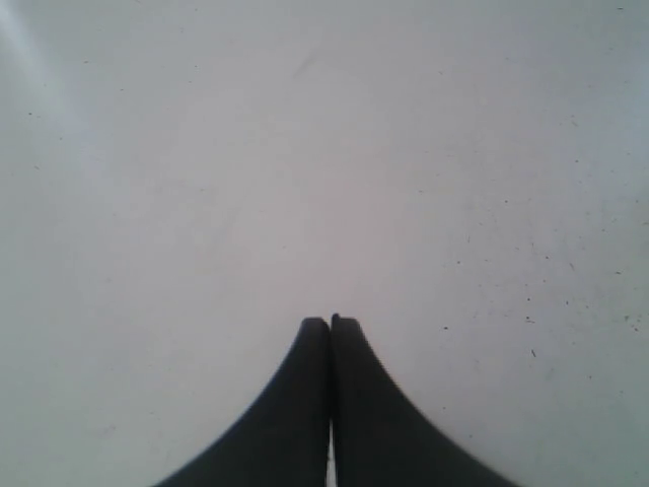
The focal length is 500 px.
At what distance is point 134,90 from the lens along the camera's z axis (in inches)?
15.84

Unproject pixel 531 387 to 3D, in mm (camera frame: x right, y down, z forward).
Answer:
(92, 73, 222)

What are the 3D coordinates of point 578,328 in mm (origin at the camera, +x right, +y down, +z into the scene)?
(121, 51, 239)

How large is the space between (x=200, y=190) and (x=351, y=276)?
0.12 metres

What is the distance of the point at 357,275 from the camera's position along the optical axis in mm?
267

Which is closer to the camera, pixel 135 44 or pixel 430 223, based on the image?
pixel 430 223

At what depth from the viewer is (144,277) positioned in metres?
0.28

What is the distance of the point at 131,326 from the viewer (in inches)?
10.04

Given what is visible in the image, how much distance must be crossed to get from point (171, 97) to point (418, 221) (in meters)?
0.22

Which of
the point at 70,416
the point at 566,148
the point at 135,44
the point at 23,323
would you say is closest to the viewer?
the point at 70,416

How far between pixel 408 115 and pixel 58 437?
28.2cm

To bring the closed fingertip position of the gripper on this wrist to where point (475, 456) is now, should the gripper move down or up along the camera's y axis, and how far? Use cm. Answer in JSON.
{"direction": "down", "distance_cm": 6.4}

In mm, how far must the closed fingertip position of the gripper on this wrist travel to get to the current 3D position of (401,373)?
121

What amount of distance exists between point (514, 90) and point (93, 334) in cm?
32.0

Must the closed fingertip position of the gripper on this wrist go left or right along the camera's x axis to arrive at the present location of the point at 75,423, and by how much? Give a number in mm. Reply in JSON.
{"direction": "left", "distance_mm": 111}

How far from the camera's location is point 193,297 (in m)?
0.26

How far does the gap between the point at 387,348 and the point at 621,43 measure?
1.097 feet

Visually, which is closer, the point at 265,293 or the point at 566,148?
the point at 265,293

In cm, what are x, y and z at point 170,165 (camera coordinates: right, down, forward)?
(-10.2, -3.7, 33.7)

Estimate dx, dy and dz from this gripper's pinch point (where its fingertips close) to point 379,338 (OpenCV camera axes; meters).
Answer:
(0.026, 0.025, 0.122)

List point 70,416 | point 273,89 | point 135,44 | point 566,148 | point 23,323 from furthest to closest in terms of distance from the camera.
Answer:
point 135,44 → point 273,89 → point 566,148 → point 23,323 → point 70,416

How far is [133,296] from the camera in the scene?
0.876 feet

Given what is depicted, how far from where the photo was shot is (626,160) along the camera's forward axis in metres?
0.31

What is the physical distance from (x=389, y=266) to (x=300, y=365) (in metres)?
0.18

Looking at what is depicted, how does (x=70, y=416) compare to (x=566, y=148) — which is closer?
(x=70, y=416)

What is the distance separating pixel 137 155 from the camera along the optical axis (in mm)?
347

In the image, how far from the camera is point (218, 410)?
0.22 metres
